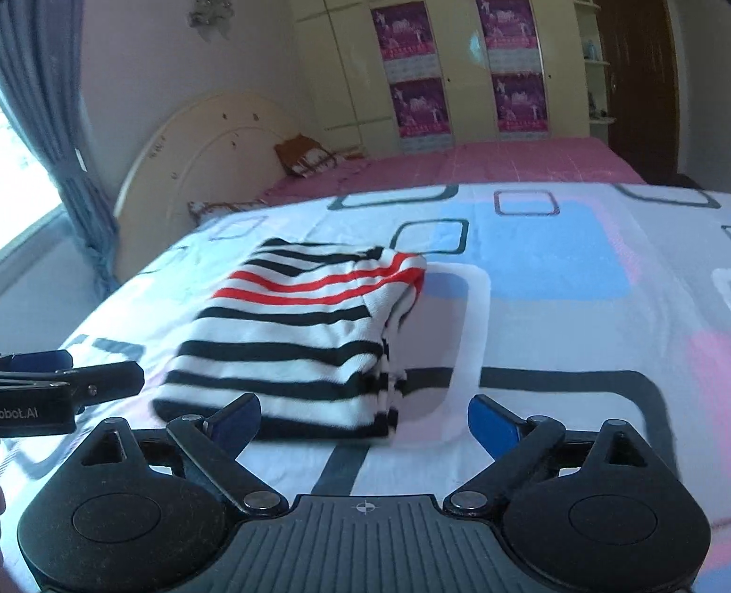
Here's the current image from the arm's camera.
**Question:** I'd like the distance from the camera to the curved headboard at (201, 143). Measure in m. Tell me briefly.
**Answer:** I'd estimate 1.3m.

**Question:** What's the distance from my viewpoint to the point at (418, 179)? Measure in m. Tell me briefly.
**Answer:** Roughly 1.6m from the viewpoint.

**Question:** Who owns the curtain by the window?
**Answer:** Can't tell from the photo.

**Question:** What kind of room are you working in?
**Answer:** I'm in what looks like a bedroom, with a bed and headboard in the background.

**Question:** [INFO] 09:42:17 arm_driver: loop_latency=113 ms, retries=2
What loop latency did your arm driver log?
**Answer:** My arm driver logged a loop latency of 113 ms.

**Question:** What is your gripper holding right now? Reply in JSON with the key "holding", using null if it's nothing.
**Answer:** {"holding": null}

